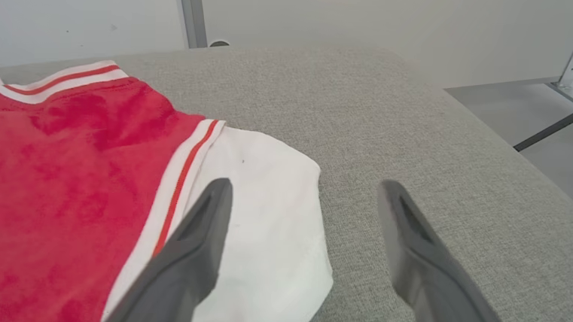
Tell me the distance between the camera and the spot at (90, 251). (in centimeters) Reply in plain English.

The camera depth at the spot at (90, 251) is 18.5 cm.

Depth-wise, which is further back, the spot at (381, 120) or the spot at (135, 243)? Reply in plain English.

Between the spot at (381, 120) and the spot at (135, 243), the object deeper in the scene is the spot at (381, 120).

Give me the range from the camera to the spot at (168, 265). (in centimeters) Reply in plain English.

From where the picture was taken, the spot at (168, 265) is about 7.9 cm away.

How far away does the spot at (141, 158) sit from the point where this was shot (centimeters)? Reply in plain English.

The z-distance from the camera to the spot at (141, 158) is 22.2 cm.

Are the camera and the spot at (89, 244) less than 8 cm apart?

no

